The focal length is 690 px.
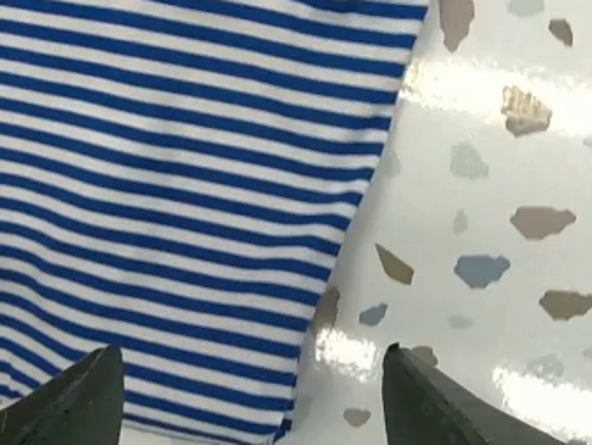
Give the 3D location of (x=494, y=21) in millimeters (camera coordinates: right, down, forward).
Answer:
(68, -68, 247)

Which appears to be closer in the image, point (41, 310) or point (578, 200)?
point (578, 200)

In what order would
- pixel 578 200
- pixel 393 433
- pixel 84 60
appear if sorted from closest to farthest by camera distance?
1. pixel 393 433
2. pixel 578 200
3. pixel 84 60

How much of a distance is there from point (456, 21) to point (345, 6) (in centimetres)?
3.9

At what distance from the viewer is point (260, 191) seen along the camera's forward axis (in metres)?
0.259

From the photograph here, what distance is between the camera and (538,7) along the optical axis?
0.244 meters

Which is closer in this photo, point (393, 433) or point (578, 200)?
point (393, 433)

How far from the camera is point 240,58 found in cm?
25.7

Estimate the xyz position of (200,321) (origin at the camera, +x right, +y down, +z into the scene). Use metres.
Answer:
(-0.037, 0.038, 0.260)

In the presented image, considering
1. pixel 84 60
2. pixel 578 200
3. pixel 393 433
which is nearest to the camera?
pixel 393 433

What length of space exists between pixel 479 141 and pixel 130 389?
160 mm

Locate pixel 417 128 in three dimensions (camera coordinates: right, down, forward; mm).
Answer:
(43, -33, 253)

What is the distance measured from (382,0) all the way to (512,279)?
4.26 inches

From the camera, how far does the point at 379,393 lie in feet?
0.856

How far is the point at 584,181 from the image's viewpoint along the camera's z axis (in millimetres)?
245

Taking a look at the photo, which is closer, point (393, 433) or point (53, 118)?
point (393, 433)

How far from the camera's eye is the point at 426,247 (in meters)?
0.255

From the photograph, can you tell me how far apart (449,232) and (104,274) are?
13.2 centimetres

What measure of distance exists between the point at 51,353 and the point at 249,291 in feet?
0.286

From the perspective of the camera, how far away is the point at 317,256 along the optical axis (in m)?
0.252

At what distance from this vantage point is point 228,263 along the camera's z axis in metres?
0.259

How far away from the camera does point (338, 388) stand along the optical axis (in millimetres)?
263

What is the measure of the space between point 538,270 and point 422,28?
0.310 feet
